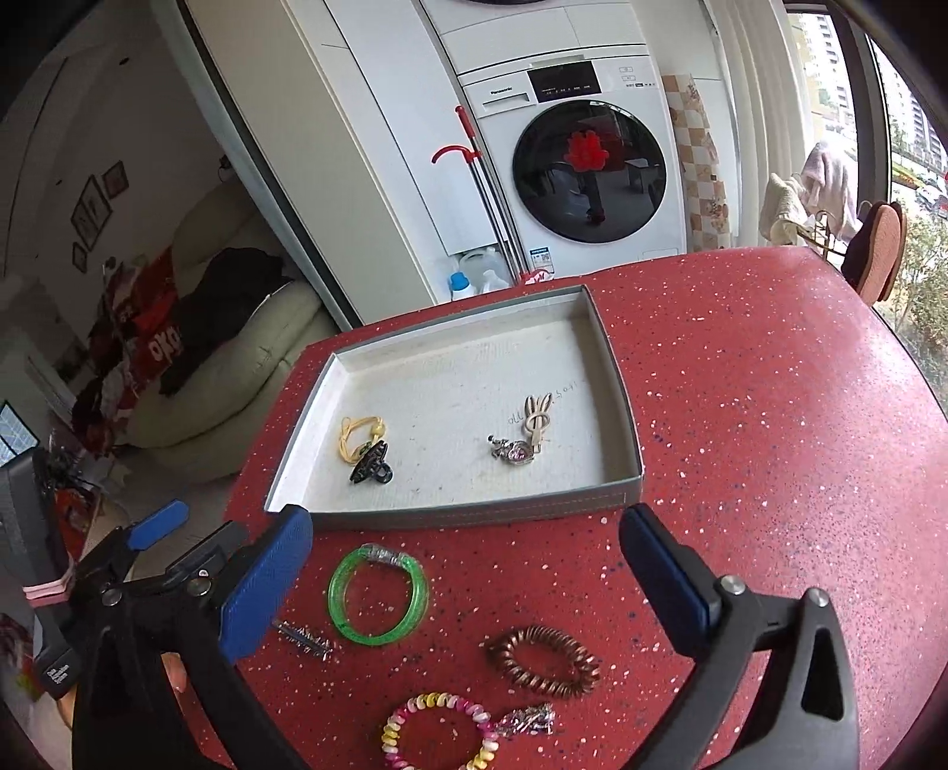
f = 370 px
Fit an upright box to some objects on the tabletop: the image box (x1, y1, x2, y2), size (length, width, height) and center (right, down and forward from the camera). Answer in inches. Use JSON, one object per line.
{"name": "green bracelet", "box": [328, 544, 428, 646], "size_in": [2.9, 2.7, 0.6], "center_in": [-2.5, 5.5, 8.1]}

